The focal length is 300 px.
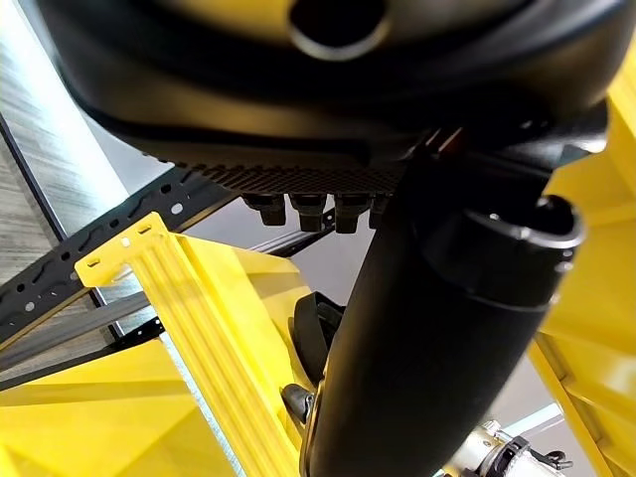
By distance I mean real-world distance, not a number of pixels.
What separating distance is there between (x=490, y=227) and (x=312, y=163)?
0.031 m

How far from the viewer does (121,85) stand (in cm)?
4.2

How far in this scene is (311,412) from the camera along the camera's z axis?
0.093 meters

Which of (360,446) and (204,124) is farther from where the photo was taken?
(360,446)

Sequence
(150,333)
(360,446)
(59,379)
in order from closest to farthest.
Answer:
(360,446) → (59,379) → (150,333)

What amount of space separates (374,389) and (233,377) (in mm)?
202

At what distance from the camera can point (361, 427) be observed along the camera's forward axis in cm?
6.7

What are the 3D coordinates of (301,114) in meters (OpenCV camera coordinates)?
(-0.005, -0.020, 0.044)

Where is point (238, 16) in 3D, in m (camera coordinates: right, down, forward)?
(-0.011, -0.026, 0.034)

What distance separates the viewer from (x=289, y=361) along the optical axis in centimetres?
31.3

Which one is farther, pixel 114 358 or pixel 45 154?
pixel 45 154

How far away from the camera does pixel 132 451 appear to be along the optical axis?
20.76 inches

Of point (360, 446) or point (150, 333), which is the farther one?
point (150, 333)

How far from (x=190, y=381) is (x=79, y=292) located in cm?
14.5

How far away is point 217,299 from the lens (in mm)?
249

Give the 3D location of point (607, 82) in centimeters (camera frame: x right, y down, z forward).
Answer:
(3.9, -2.3, 4.2)

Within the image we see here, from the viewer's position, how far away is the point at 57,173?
85.5cm

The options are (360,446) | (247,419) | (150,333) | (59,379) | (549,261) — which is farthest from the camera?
(150,333)

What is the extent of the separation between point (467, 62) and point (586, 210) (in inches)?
15.41

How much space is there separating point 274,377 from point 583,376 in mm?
626

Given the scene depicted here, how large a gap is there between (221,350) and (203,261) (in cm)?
7.9

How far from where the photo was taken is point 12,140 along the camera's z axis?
2.590 ft

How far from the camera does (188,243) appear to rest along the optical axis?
0.262 metres
